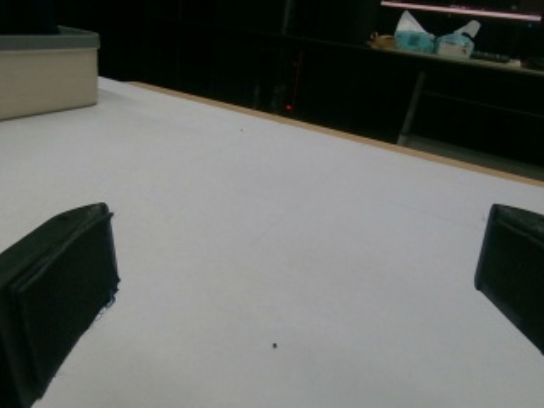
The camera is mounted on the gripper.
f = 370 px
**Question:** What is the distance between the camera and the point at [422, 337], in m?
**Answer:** 0.191 m

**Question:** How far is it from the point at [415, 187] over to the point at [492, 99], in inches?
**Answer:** 59.1 in

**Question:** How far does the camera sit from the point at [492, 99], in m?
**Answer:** 1.572 m

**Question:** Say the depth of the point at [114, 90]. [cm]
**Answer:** 57.8 cm

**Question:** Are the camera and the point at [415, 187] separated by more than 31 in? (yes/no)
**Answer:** no

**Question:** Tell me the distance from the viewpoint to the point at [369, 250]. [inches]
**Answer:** 10.1 in

